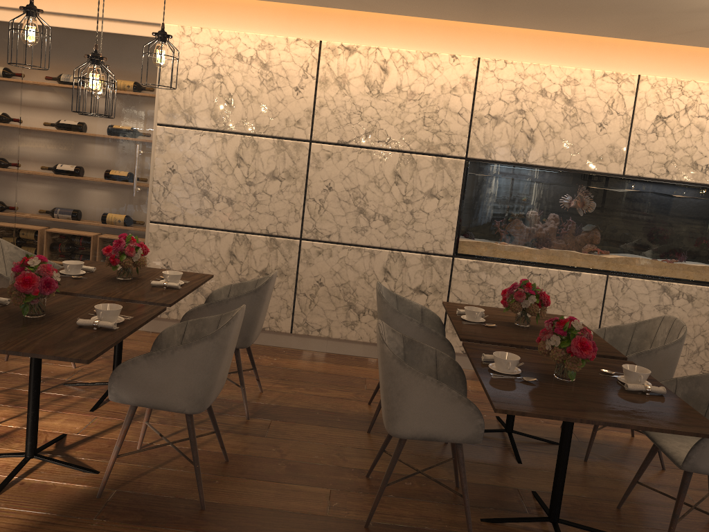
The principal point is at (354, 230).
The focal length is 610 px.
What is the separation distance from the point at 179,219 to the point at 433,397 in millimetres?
3076

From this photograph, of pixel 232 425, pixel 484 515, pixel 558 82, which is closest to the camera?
pixel 484 515

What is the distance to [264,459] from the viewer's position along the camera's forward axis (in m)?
3.21

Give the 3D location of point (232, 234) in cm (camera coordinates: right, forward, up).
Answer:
(-100, 499, -3)

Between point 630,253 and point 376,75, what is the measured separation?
2476mm

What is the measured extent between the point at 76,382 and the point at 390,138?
9.32 ft

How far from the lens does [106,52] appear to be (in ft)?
16.1

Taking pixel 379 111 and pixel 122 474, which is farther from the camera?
pixel 379 111

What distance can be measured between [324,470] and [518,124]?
3.02 meters

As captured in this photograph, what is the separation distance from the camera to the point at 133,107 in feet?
16.3

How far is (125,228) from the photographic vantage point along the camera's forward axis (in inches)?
199

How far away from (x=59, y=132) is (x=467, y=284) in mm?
3541

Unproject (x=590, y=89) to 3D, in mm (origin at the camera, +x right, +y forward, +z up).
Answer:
(1841, 4772, 1094)

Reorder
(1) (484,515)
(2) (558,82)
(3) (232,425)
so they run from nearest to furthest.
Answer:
(1) (484,515) < (3) (232,425) < (2) (558,82)

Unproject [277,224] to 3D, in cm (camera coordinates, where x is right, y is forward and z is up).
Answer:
(-62, 497, 4)

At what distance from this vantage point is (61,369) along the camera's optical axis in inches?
162

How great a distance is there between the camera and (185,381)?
2.63 m

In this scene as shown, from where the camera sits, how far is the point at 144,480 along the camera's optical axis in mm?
2887

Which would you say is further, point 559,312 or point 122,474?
point 559,312

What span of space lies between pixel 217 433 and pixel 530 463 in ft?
5.82

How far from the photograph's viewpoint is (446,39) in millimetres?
4799

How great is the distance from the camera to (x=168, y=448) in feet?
10.5

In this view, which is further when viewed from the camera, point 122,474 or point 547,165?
point 547,165
